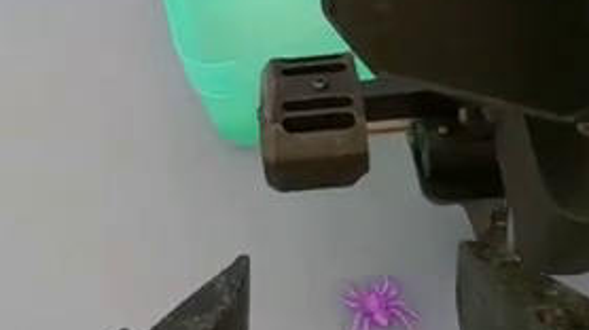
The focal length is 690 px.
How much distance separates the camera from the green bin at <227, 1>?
The picture puts the green bin at <227, 1> at a depth of 39.5 cm.
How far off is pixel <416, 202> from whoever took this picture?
The range from the camera to pixel <416, 202> is 30.9 cm.
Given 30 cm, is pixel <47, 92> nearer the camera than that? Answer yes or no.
No.
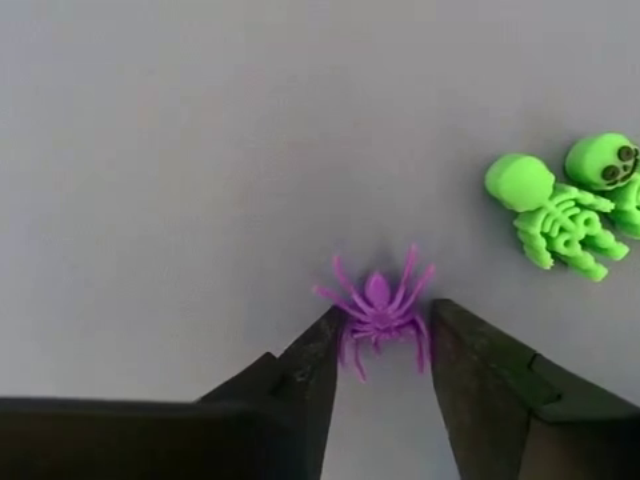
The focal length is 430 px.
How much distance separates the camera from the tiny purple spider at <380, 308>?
The picture puts the tiny purple spider at <380, 308> at a depth of 10.4 cm.
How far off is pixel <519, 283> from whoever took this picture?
The range from the camera to pixel <519, 283> is 10.6 cm.
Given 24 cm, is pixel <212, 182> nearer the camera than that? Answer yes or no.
Yes.
